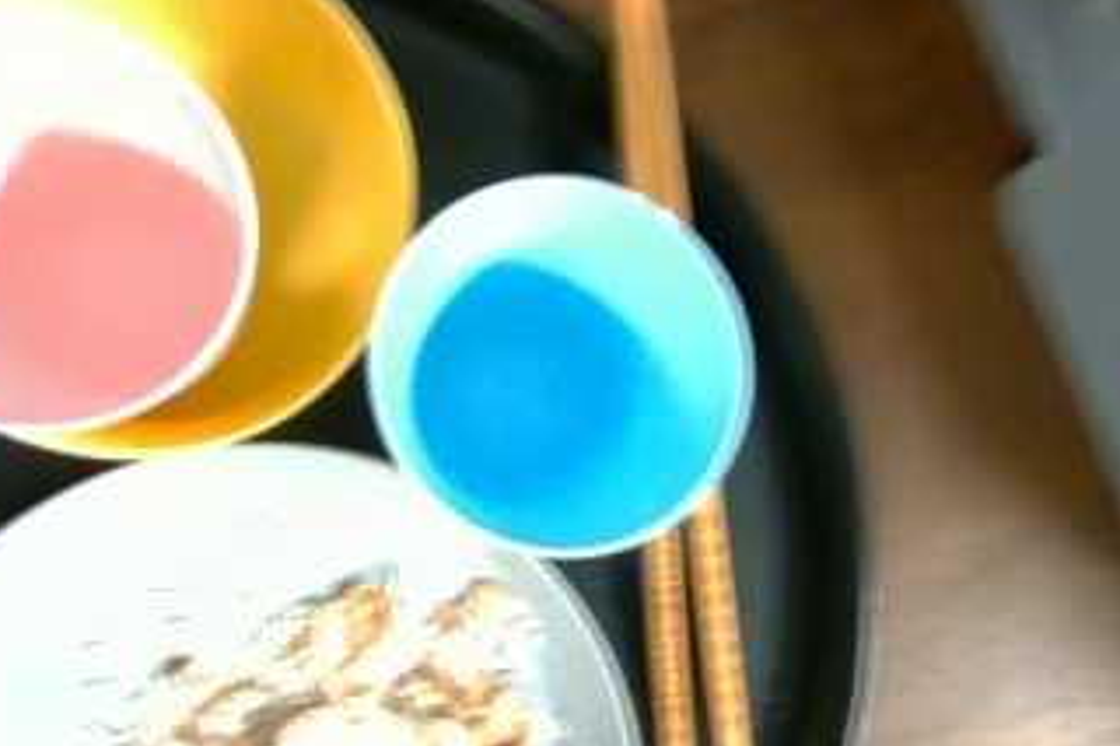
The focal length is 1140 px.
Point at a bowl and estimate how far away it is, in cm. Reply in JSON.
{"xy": [15, 176], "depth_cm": 24.6}
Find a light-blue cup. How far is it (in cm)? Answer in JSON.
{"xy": [558, 330], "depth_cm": 30.7}
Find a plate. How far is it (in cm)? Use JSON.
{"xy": [183, 541], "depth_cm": 28.0}
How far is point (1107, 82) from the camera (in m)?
0.29
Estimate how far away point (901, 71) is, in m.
0.35
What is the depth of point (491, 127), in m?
0.31
